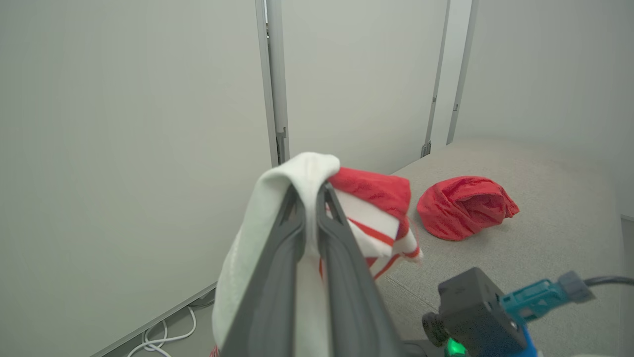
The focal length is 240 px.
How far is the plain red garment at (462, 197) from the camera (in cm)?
44.8
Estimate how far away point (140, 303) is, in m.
0.600
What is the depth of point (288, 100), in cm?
74.2
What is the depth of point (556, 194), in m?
0.593
